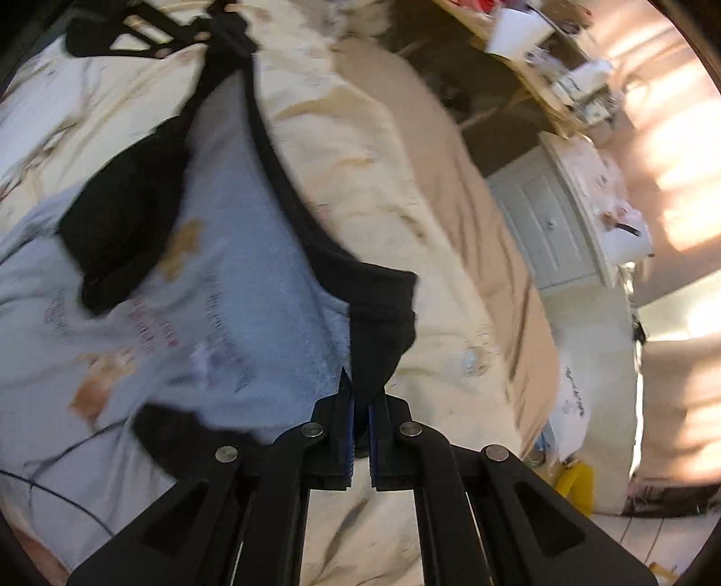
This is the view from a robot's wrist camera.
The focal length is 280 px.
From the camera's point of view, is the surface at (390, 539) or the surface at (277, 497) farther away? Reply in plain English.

From the camera's viewpoint, the farther of the surface at (277, 497) and the surface at (390, 539) is the surface at (390, 539).

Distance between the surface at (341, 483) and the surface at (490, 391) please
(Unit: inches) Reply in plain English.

The real-world distance between the surface at (341, 483) and the surface at (490, 391) is approximately 14.2 in.

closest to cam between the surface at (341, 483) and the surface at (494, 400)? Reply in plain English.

Measured from the camera, the closer of the surface at (341, 483) and the surface at (494, 400) is the surface at (341, 483).

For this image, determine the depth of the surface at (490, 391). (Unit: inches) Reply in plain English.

The surface at (490, 391) is at a depth of 14.2 in.

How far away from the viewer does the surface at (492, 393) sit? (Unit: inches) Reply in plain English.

The distance between the lens and the surface at (492, 393) is 14.2 in.

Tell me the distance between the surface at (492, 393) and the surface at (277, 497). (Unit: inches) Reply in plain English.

The Euclidean distance from the surface at (492, 393) to the surface at (277, 497) measures 15.2 in.

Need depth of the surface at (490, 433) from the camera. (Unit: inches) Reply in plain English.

The distance from the camera to the surface at (490, 433) is 13.3 in.

